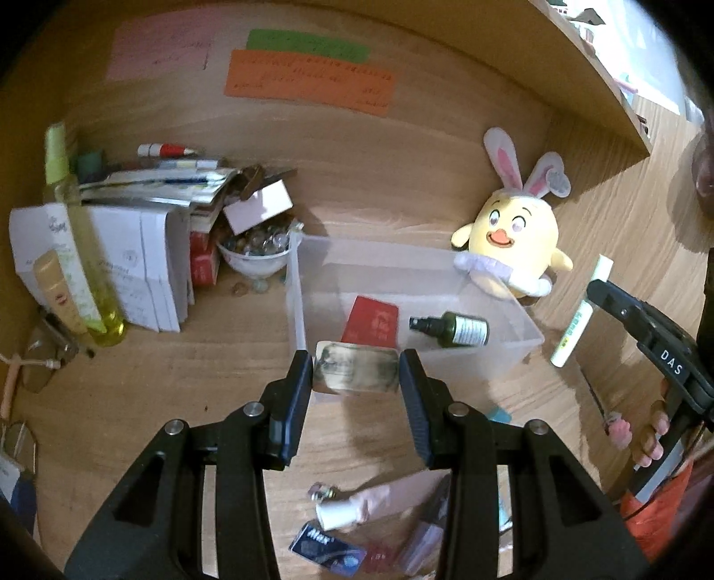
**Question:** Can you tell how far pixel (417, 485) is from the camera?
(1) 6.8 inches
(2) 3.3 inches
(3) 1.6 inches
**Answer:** (1)

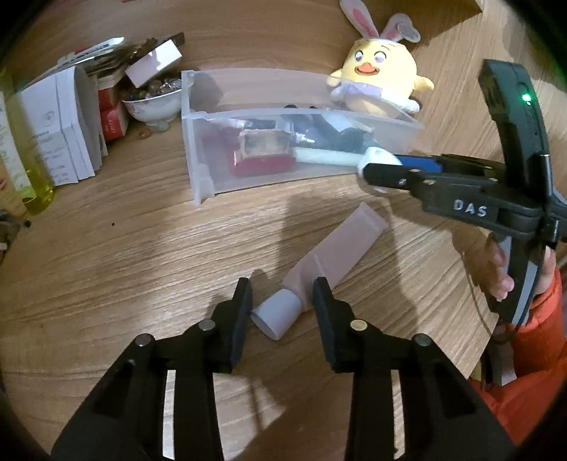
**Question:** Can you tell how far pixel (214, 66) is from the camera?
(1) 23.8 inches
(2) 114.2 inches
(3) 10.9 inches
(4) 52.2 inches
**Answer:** (3)

